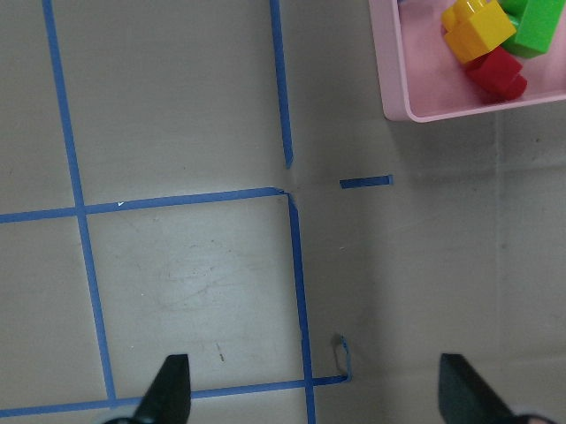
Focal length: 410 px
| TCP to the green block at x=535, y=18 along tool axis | 11.2 inches |
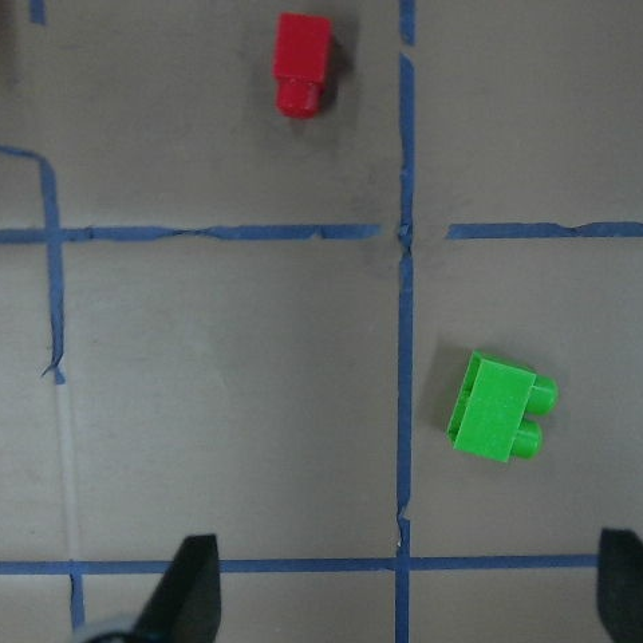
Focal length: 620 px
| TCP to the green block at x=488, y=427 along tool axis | 9.5 inches |
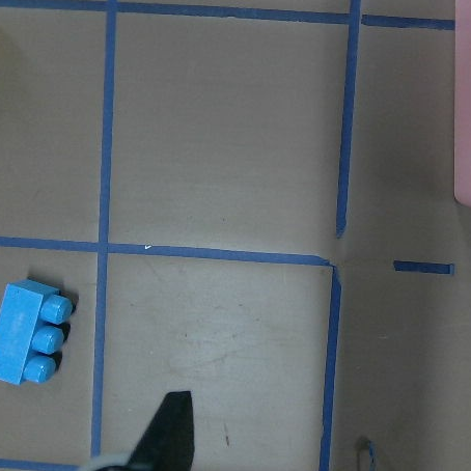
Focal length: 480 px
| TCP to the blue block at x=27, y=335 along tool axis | 11.7 inches |
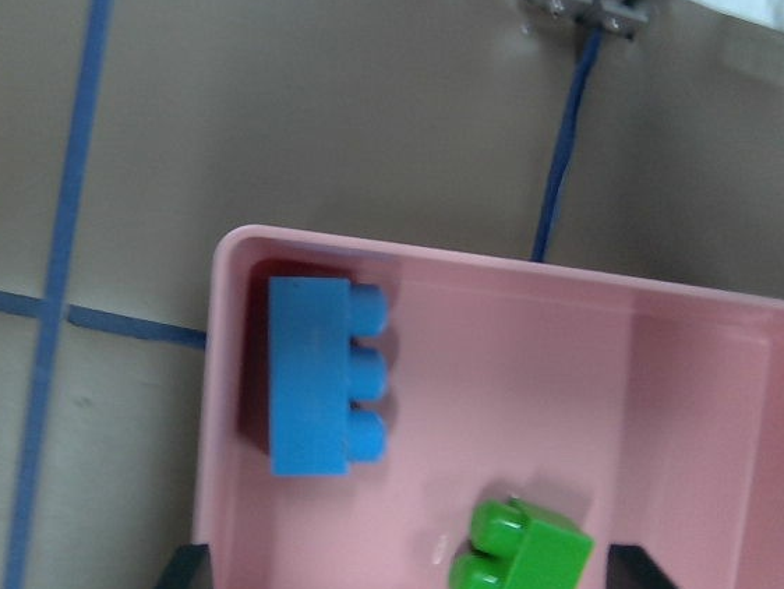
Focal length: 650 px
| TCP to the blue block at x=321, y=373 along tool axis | 6.0 inches |
